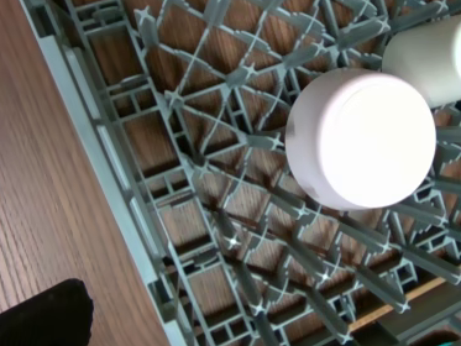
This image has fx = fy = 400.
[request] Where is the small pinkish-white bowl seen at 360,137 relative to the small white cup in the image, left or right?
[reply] Left.
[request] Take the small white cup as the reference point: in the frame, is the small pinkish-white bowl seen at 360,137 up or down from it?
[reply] Down.
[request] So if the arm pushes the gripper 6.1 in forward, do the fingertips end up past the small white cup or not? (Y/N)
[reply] N.
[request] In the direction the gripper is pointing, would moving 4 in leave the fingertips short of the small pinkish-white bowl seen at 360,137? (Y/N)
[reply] Y.
